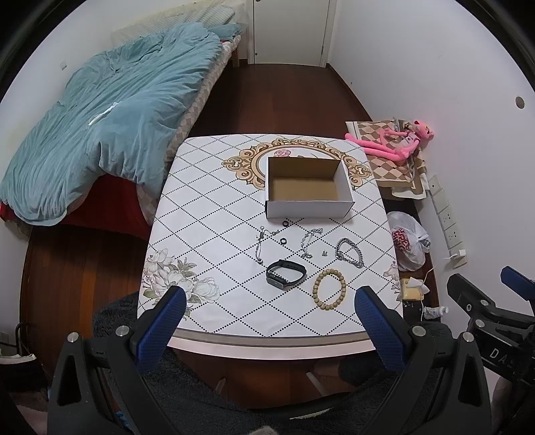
If the robot picked up the black watch @ (277, 281) and carried it over to the cardboard box @ (301, 186), would it move up or down in the image?
Up.
relative to the pink plush toy @ (418, 133), is the cardboard box @ (301, 186) left or right in the picture?
Left.
In image coordinates, is the pink plush toy @ (418, 133) located right or left of the black watch @ (277, 281)?
Right.
Would the gripper, opening to 9 cm, be wide enough for the black watch @ (277, 281)? Yes or no?
Yes.
With the camera as the reference point, is the cardboard box @ (301, 186) farther or closer than the pink plush toy @ (418, 133)?
Closer.
I need the image direction: is the black watch @ (277, 281) up or down from the pink plush toy @ (418, 133) in this shot?
Down.
If the black watch @ (277, 281) were pushed to the pink plush toy @ (418, 133), would it move closer to the viewer or farther from the viewer?
Farther.
